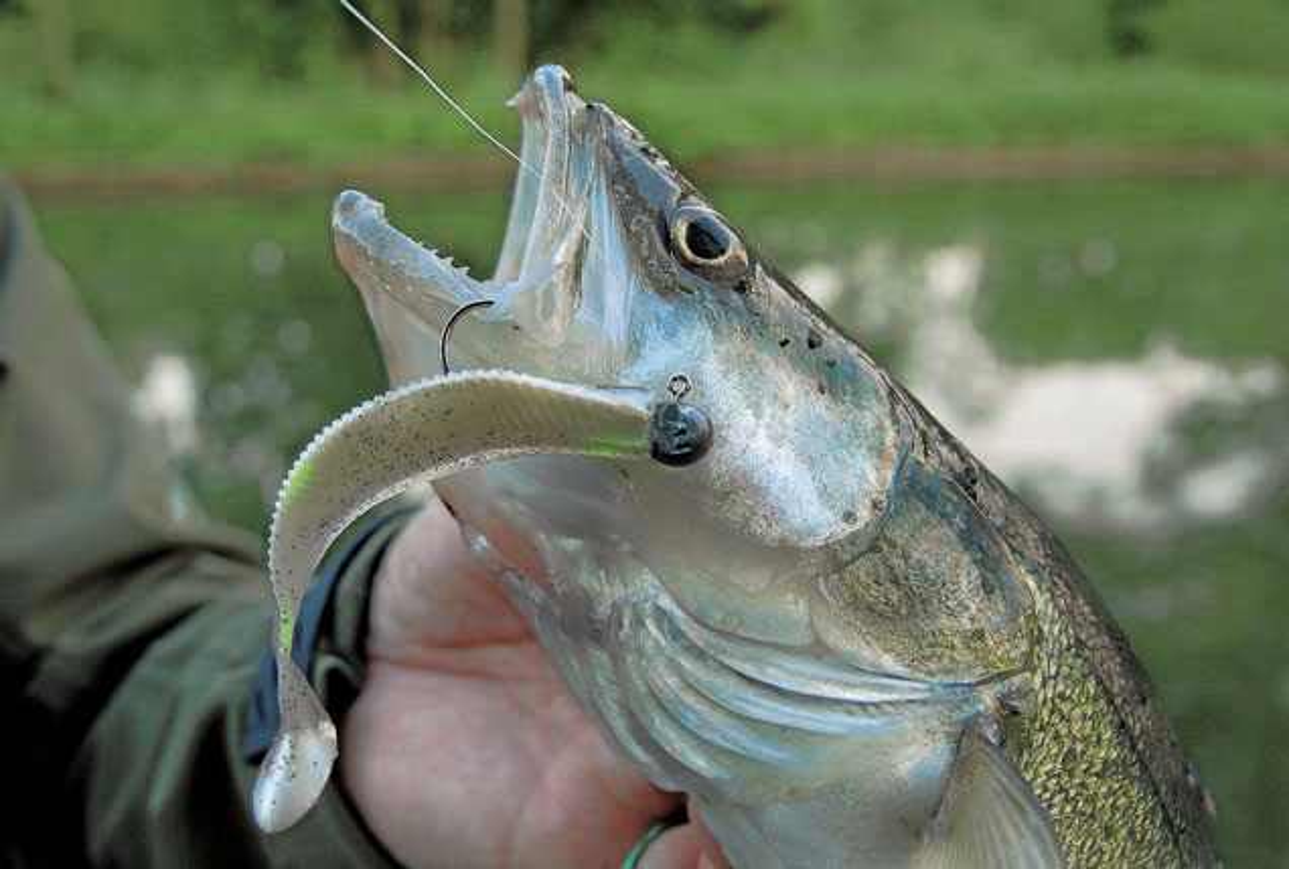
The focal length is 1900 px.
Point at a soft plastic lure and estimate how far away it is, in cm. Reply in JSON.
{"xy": [404, 464], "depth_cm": 34.3}
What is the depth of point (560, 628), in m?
0.398
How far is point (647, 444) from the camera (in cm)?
35.8
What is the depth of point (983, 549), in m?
0.405
